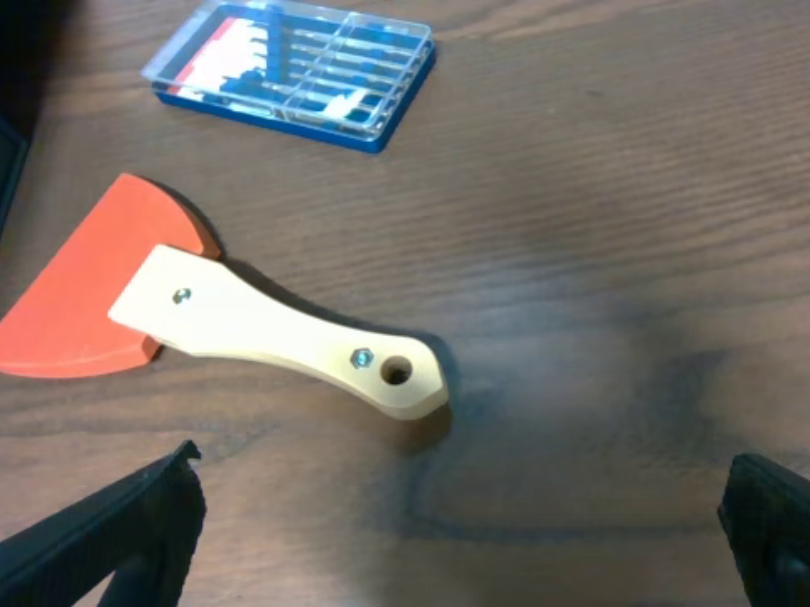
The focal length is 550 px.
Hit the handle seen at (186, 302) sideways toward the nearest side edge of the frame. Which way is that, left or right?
Left.
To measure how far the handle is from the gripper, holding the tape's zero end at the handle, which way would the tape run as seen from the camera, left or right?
Right.
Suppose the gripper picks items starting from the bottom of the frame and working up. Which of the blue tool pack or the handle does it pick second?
The blue tool pack.
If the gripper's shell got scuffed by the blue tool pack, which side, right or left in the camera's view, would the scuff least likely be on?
Right.
